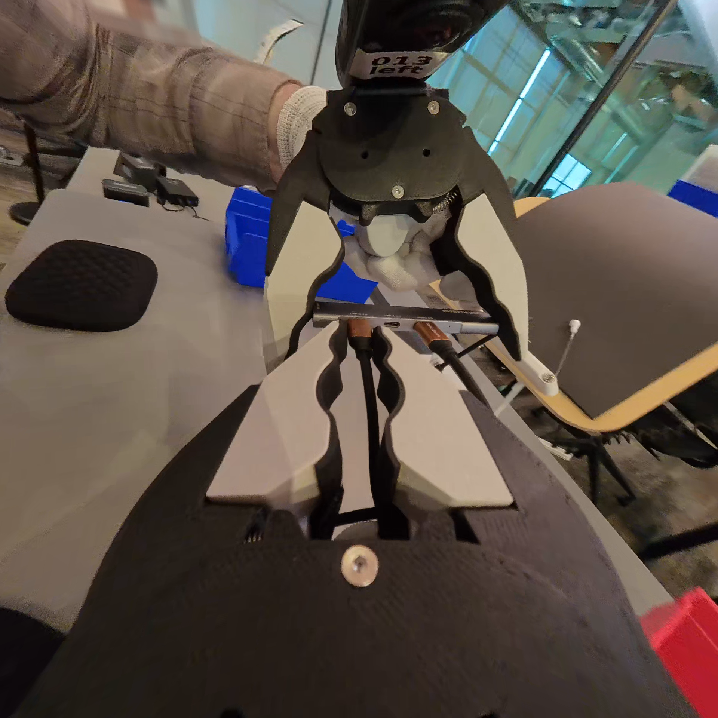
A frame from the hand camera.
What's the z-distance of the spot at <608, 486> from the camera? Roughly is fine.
1.8 meters
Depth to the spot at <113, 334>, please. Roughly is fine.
0.4 meters
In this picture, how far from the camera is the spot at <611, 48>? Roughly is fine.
3.8 meters
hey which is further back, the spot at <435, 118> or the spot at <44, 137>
The spot at <44, 137>
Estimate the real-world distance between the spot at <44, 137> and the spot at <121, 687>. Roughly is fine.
3.3 meters
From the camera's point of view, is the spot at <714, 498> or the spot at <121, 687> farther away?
The spot at <714, 498>
